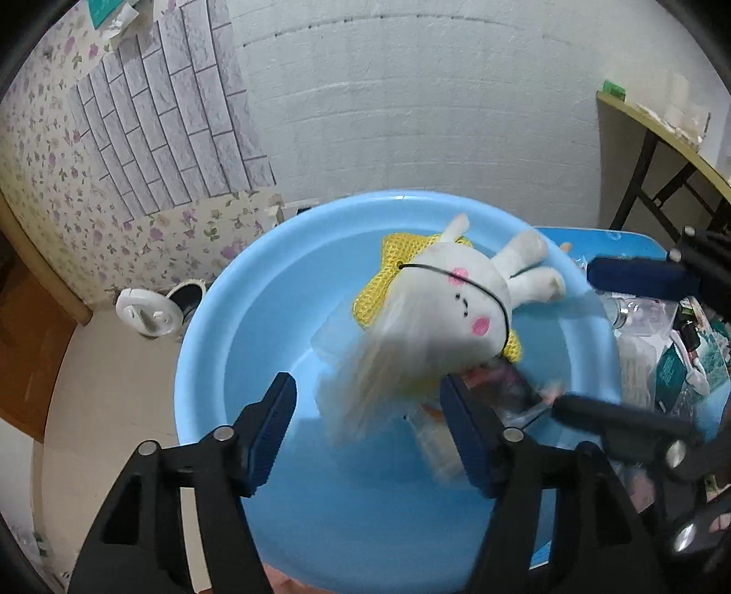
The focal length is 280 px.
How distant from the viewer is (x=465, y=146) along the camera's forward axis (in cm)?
57.7

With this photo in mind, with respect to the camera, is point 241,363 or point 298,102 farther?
point 298,102

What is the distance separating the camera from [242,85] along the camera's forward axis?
44.3 cm

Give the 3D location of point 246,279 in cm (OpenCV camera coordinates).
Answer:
(-8.3, -1.8, 18.2)

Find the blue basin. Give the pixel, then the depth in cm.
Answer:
[219, 329], 16.1 cm

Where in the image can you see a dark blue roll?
(635, 274)

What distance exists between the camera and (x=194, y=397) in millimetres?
126

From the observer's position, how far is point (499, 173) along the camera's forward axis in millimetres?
624

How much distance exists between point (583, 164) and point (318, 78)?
2.430ft

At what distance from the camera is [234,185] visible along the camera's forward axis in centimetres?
66.4

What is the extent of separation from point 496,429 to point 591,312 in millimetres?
108

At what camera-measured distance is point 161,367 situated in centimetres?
88.7

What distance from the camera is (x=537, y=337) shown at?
15.8cm

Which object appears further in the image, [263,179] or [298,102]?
[263,179]

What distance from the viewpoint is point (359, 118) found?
53.5 centimetres

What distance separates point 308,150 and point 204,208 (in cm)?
38.0

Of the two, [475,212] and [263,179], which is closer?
[475,212]

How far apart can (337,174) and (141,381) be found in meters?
1.095

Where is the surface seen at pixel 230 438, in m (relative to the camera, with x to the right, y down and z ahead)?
(-0.040, 0.039, 0.068)

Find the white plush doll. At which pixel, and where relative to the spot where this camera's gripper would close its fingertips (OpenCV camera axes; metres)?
[462, 297], offset (0.051, -0.039, 0.010)
